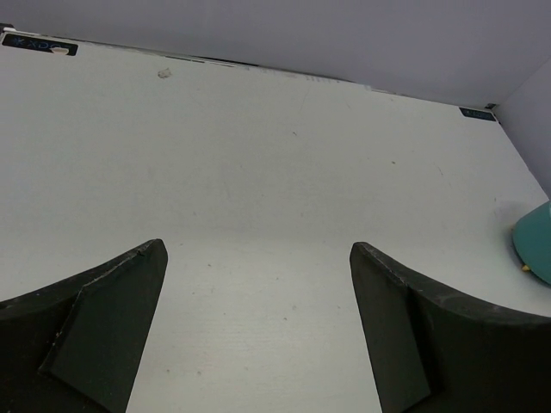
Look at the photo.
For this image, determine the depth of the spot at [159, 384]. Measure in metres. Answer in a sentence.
From the viewpoint of this photo, the spot at [159, 384] is 0.366 metres away.
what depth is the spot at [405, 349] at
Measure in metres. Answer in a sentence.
The spot at [405, 349] has a depth from the camera of 0.090 metres.
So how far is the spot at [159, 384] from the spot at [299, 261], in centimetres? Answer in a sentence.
The distance separating the spot at [159, 384] and the spot at [299, 261] is roughly 23.7 centimetres.
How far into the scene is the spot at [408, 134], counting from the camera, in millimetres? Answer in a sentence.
The z-distance from the camera to the spot at [408, 134] is 730 millimetres.
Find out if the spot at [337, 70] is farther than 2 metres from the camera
no
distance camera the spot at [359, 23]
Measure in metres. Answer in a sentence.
Looking through the camera, the spot at [359, 23] is about 0.691 metres away.
